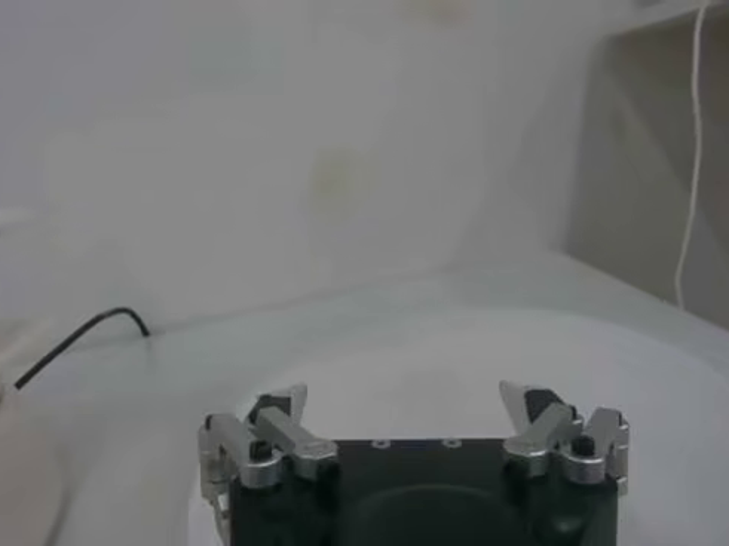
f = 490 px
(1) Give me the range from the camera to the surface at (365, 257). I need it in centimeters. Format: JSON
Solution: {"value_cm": 60.0}
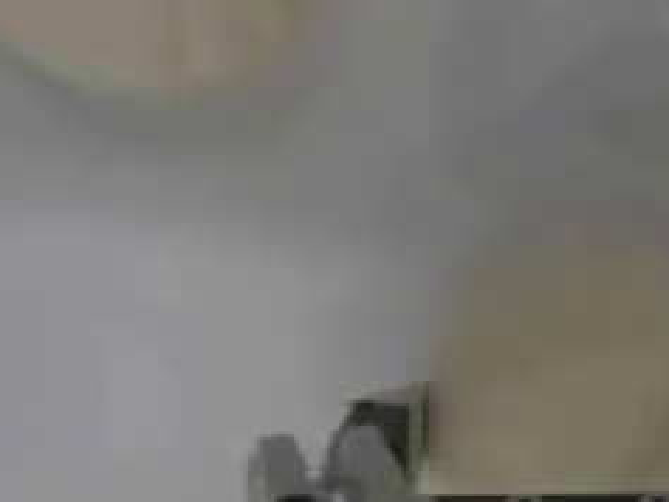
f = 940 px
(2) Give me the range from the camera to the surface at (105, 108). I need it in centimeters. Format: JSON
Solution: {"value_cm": 25.1}
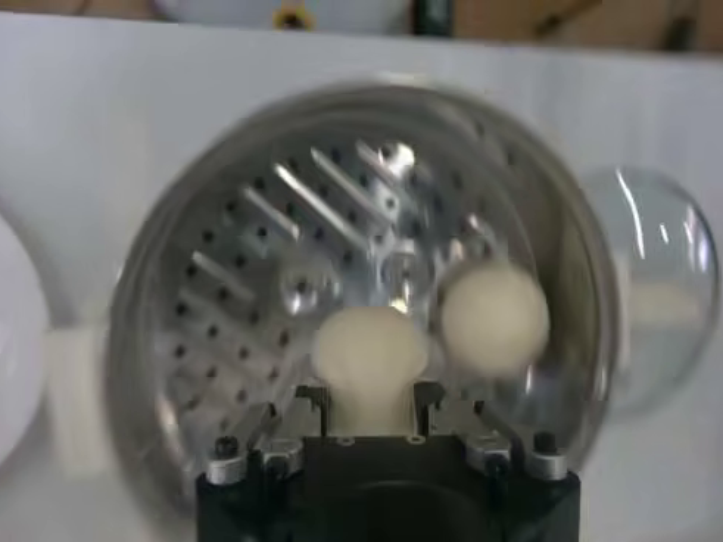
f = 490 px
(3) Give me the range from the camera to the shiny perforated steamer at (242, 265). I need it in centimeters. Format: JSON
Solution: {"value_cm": 30.2}
